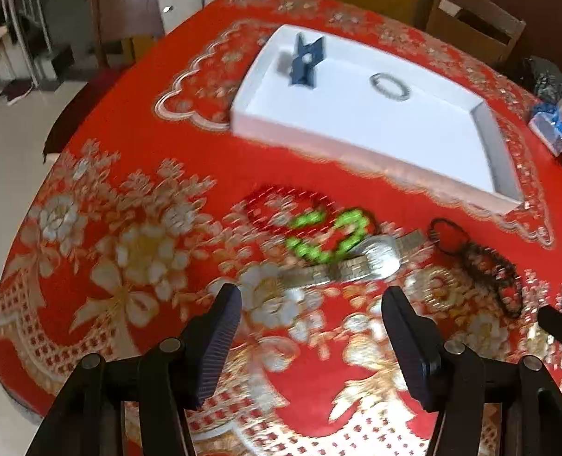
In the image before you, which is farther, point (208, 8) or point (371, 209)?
point (208, 8)

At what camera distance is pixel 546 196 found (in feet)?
1.048

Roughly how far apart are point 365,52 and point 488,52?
843 mm

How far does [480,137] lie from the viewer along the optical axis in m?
0.338

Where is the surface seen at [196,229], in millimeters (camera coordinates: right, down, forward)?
(-67, 1, 220)

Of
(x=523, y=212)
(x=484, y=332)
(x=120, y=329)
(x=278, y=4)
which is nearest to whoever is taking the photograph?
(x=120, y=329)

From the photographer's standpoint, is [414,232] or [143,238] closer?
[143,238]

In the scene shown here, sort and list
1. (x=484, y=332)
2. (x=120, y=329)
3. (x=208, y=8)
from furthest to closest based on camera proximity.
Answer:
(x=208, y=8) > (x=484, y=332) > (x=120, y=329)

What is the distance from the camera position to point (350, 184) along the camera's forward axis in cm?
26.0

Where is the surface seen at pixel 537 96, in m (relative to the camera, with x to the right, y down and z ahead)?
(0.831, -0.442, 0.575)

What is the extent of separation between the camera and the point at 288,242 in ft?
0.737

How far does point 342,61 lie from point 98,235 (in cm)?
37.5

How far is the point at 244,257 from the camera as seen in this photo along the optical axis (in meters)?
0.216

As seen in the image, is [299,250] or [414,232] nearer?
[299,250]

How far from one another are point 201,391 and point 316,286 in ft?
0.501

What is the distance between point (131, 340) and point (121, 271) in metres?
0.054

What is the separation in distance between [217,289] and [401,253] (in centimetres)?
15.7

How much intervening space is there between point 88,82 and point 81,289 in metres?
0.918

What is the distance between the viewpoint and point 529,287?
238mm

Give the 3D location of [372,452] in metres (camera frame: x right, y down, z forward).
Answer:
(0.063, 0.171, 0.158)

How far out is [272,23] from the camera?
0.392m

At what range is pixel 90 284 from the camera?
18.7cm

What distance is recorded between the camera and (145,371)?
0.220 feet
